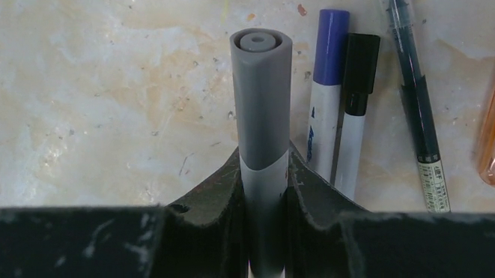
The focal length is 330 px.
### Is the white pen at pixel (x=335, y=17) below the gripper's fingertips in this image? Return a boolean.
False

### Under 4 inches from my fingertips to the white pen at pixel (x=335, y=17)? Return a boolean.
True

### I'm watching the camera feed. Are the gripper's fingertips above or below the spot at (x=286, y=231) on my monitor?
Above

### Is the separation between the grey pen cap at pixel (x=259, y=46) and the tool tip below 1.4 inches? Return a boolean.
False

